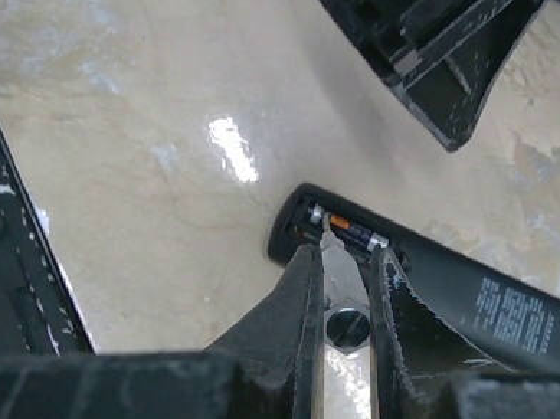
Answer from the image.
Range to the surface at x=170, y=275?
approximately 29.6 centimeters
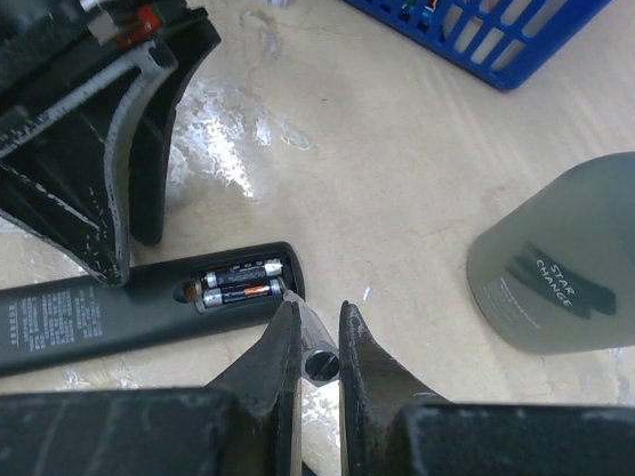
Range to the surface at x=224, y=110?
approximately 30.9 centimeters
